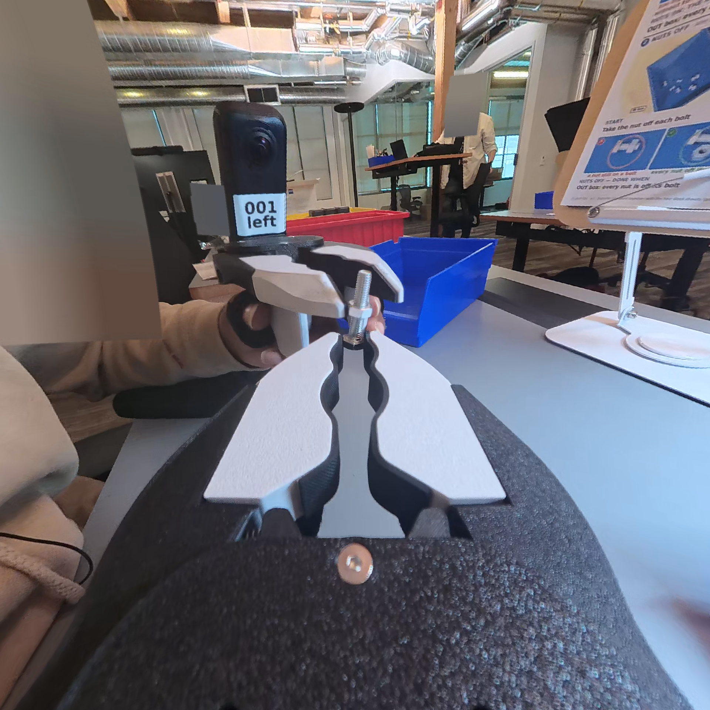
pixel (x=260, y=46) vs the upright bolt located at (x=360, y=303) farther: pixel (x=260, y=46)
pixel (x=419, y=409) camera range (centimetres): 8.6
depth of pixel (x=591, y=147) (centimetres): 35.2
